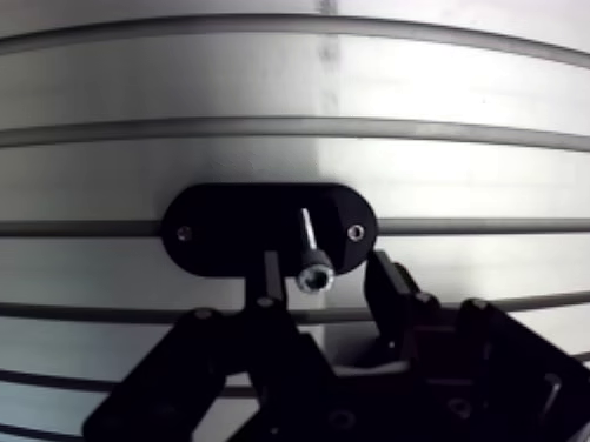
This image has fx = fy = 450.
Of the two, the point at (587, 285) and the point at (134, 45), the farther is the point at (587, 285).
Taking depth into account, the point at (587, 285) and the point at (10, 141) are 0.361 metres apart.
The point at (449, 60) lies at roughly 0.210 metres from the camera.
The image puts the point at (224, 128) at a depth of 0.214 metres.
